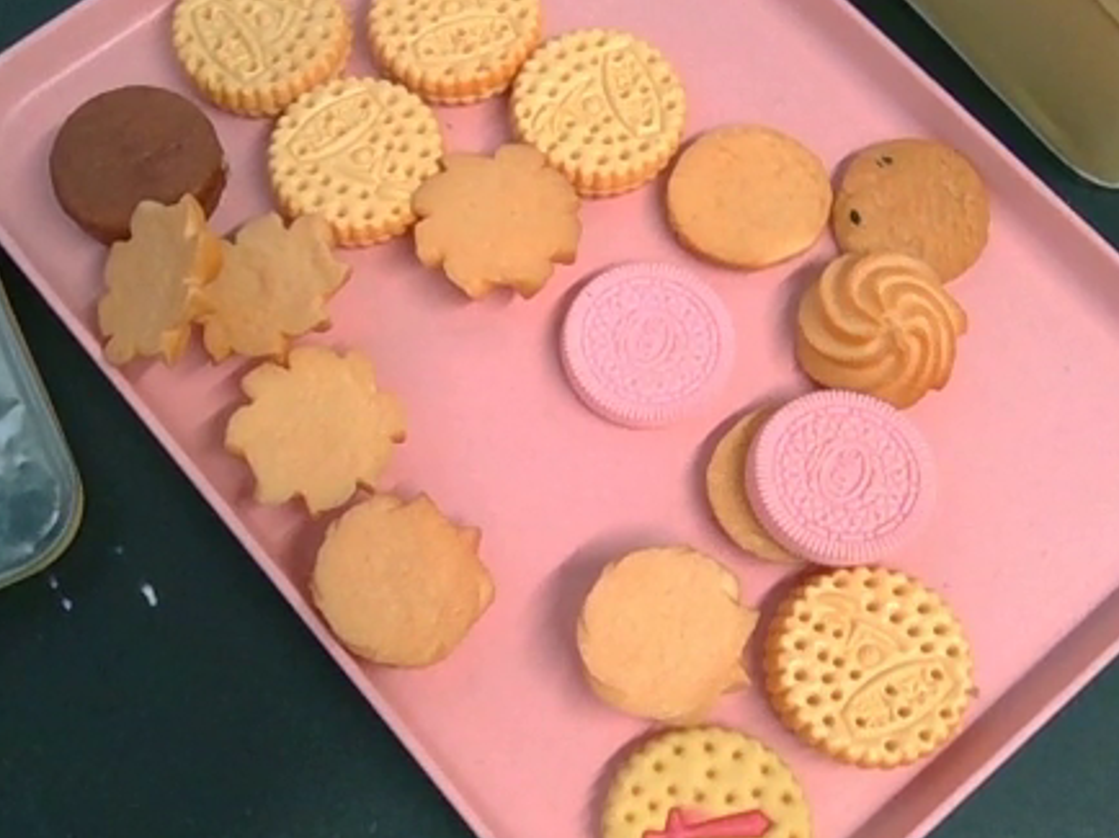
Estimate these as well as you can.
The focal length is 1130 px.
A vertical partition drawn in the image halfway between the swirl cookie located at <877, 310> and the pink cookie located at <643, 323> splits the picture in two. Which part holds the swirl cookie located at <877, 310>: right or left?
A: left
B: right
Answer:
B
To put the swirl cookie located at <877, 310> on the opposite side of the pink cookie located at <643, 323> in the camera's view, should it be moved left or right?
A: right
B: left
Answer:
B
